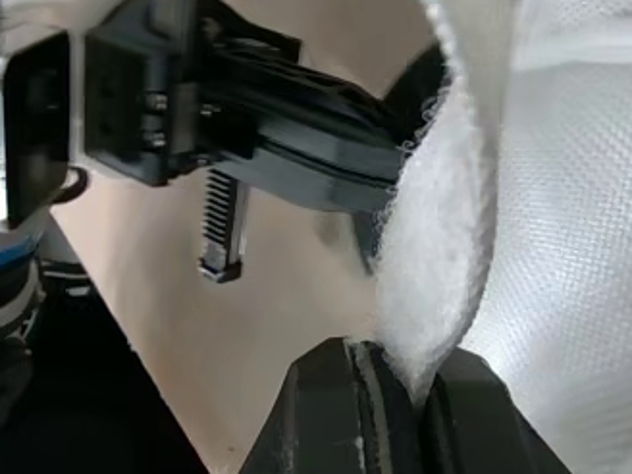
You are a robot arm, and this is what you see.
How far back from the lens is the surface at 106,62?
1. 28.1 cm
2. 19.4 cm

2. 19.4 cm

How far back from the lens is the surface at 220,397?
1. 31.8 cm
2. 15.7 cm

1. 31.8 cm

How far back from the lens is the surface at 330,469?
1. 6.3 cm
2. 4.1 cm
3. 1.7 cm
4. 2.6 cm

1. 6.3 cm

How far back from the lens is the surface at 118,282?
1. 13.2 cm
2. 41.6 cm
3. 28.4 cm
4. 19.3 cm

2. 41.6 cm

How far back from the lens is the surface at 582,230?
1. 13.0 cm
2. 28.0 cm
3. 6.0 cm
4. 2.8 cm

1. 13.0 cm

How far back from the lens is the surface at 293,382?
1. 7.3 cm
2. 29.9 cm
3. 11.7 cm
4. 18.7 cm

1. 7.3 cm

